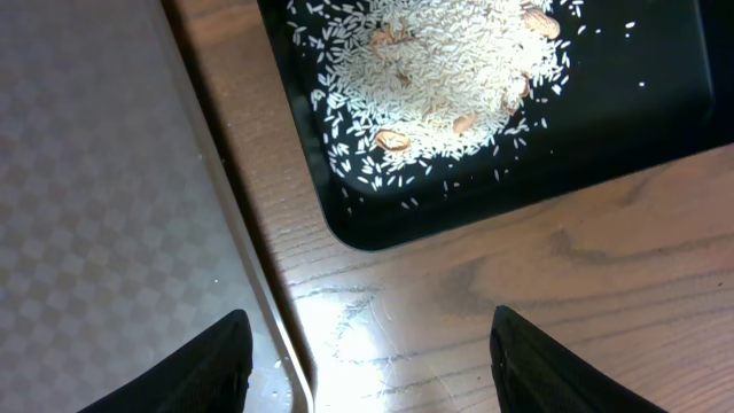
[request] How far are the gripper fingertips from the black tray @ <379, 234>? Reply in plain English.
[reply] About 5.3 inches from the black tray @ <379, 234>.
[request] If I wanted my jaws lined up with the rice @ <447, 80>, how far would I slide sideways? Reply in plain English.
[reply] Roughly 1.9 inches to the right.
[request] How far is the rice @ <447, 80> from where the picture was taken? Reply in plain English.
[reply] Depth: 8.7 inches.
[request] up or down, end-effector frame, gripper line to the rice @ <447, 80>, how far
Reply in plain English.
[reply] Offset is 1.8 inches up.
